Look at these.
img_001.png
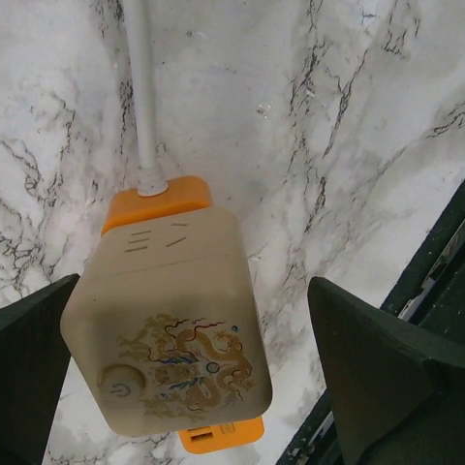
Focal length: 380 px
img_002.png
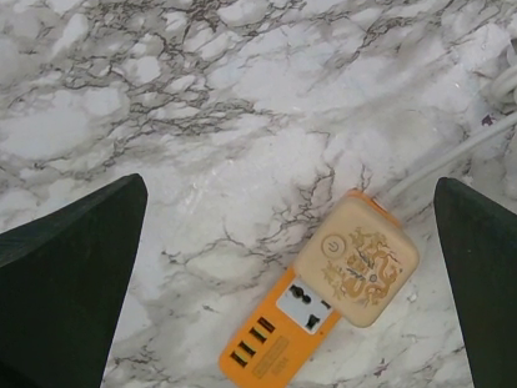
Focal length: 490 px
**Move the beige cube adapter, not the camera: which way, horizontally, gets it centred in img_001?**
right

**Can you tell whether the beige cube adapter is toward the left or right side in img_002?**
right

